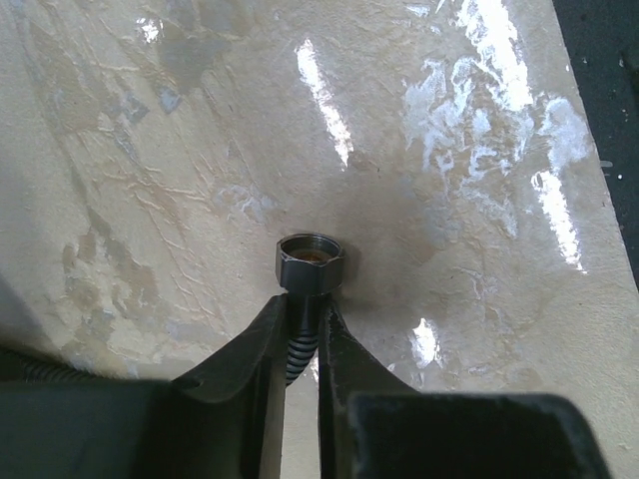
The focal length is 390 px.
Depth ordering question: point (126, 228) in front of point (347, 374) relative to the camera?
No.
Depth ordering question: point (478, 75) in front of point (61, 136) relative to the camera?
Yes.
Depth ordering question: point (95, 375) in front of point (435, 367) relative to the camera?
No.
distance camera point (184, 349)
The estimated depth of point (184, 349) from the camera is 17.7 cm.
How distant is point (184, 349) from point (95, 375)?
The distance separating point (95, 375) and point (184, 349) is roughly 5.9 cm.
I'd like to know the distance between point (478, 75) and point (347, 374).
The distance separating point (478, 75) and point (347, 374) is roughly 9.6 cm.
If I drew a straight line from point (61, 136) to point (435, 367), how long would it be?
The estimated distance from point (435, 367) to point (61, 136) is 17.6 cm.
